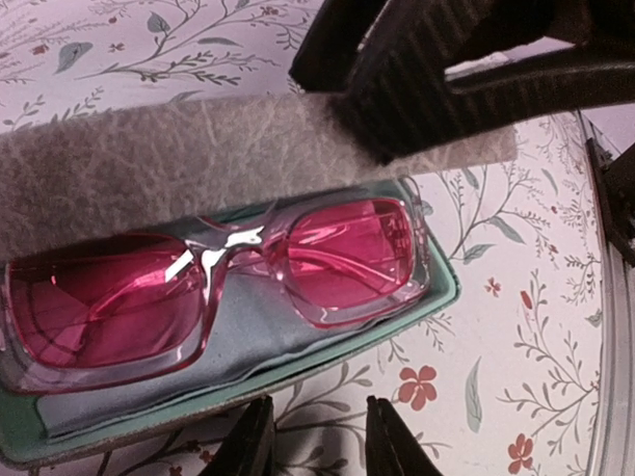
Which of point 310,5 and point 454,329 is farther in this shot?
point 310,5

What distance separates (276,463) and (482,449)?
0.081m

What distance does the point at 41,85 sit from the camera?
129 mm

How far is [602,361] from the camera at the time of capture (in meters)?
0.160

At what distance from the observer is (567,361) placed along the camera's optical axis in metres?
0.150

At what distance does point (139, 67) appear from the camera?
156mm

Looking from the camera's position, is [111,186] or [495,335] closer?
[111,186]

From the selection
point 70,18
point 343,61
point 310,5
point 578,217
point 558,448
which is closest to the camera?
point 343,61

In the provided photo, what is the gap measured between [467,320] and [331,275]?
0.283 ft

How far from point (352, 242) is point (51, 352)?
7.6cm

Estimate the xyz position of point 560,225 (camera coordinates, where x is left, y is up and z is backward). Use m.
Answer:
(-0.175, 0.009, -0.215)

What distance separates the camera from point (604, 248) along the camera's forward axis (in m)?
0.228

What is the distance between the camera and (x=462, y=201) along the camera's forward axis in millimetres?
183

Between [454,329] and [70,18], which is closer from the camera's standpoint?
[454,329]

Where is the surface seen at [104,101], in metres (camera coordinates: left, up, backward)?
(0.100, 0.064, -0.137)

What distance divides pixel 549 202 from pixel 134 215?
0.269 meters

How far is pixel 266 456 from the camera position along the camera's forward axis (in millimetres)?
88

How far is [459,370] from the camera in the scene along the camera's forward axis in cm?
12.7

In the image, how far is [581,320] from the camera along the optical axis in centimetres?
17.1

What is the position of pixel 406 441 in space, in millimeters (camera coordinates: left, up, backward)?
(-20, -46, -69)

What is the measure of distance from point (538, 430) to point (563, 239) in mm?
139

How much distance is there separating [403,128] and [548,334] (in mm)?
164

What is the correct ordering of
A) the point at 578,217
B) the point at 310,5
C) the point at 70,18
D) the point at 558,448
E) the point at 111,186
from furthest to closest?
the point at 310,5
the point at 578,217
the point at 70,18
the point at 558,448
the point at 111,186
